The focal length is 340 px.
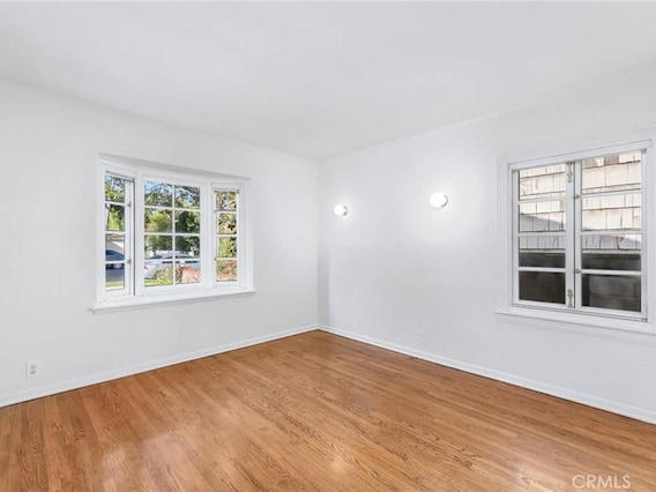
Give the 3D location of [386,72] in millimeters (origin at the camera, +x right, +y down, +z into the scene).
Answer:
(424, -1273, 2510)

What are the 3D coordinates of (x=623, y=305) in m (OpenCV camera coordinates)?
(2.30, 0.46, 2.76)

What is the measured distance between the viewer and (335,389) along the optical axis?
3.00 meters

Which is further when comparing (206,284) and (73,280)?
(206,284)

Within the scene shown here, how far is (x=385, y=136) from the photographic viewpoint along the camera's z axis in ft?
13.0

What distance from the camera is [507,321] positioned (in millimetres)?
3223

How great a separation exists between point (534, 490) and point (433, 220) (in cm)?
249

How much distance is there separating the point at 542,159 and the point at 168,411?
3.73m

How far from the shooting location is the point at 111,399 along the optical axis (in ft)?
8.90

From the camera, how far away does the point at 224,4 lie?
1.78m

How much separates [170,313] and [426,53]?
3309mm

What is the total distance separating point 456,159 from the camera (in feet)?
11.8

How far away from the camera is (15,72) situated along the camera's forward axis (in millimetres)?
2426

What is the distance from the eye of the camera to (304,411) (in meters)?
2.59

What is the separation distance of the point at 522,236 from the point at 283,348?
2.86 metres

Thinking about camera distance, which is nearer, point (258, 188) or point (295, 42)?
point (295, 42)

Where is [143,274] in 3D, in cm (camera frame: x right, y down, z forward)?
(-195, 30, 351)

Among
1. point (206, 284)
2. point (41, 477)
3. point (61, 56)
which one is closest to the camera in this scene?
point (41, 477)

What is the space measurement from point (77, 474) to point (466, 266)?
3412 millimetres

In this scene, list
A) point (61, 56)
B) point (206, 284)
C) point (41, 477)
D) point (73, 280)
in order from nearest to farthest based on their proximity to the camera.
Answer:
point (41, 477)
point (61, 56)
point (73, 280)
point (206, 284)

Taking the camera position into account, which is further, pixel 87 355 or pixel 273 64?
pixel 87 355

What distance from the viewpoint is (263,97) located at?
114 inches

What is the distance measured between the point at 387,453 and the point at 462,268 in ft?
6.68
